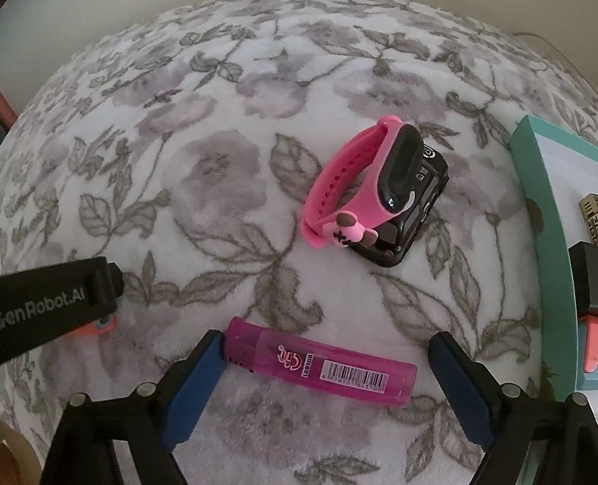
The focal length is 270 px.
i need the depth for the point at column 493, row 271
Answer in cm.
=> about 11.4 centimetres
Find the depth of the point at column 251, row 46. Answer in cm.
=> about 19.6 centimetres
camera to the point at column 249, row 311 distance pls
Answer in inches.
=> about 4.7 inches
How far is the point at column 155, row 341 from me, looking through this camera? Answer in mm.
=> about 118 millimetres
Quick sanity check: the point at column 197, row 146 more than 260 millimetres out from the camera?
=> nope
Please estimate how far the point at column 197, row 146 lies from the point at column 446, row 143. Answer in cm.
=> about 15.8 centimetres
